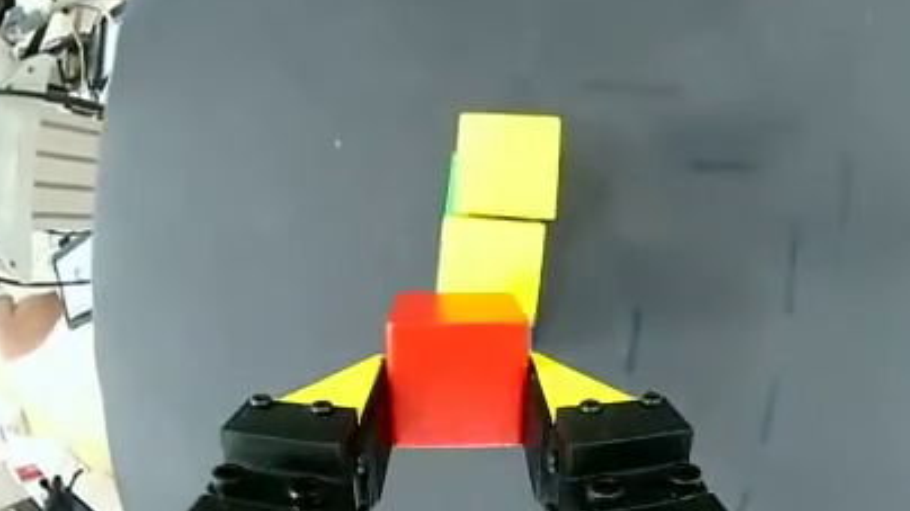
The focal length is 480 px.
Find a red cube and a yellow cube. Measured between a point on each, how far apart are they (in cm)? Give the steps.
Red cube: at (456, 350), depth ~ 9.3 cm
Yellow cube: at (507, 154), depth ~ 14.0 cm
Offset in the image plane ~ 4.5 cm
Depth offset = 14.0 - 9.3 = 4.7 cm
Straight-line distance = sqrt(offset in the image plane**2 + depth offset**2) = sqrt(4.5**2 + 4.7**2) = 6.5 cm
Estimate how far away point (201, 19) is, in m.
0.272
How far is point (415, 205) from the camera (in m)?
0.236
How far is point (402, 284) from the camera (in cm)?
23.5
